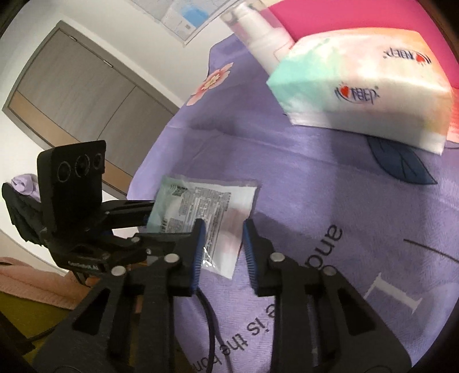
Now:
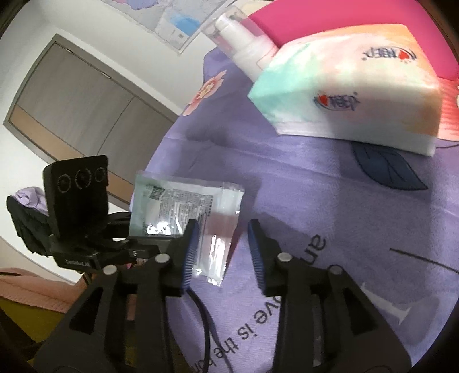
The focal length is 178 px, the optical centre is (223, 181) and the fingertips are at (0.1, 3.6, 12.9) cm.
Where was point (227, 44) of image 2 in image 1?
[244, 33]
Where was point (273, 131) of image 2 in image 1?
[287, 121]
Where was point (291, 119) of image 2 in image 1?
[309, 109]
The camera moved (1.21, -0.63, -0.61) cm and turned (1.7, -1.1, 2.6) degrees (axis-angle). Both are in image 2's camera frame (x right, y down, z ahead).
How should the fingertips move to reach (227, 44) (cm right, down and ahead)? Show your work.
Same point in image 1: (244, 33)
Lens distortion: too large to triangulate
Depth ≈ 12.8 cm
Right of the camera ≈ 0.3 cm
Down from the camera ≈ -12.6 cm
Offset = (right, down, depth) − fingertips = (0.3, -12.6, 12.8) − (0.1, 3.6, 12.9) = (0.2, -16.2, -0.1) cm
Between the fingers? no
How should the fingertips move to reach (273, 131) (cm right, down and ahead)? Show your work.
Same point in image 1: (287, 121)
Lens distortion: too large to triangulate
Depth ≈ 15.7 cm
Right of the camera ≈ 4.7 cm
Down from the camera ≈ -4.7 cm
Offset = (right, down, depth) − fingertips = (4.7, -4.7, 15.7) − (0.1, 3.6, 12.9) = (4.6, -8.3, 2.8) cm
Between the fingers? no
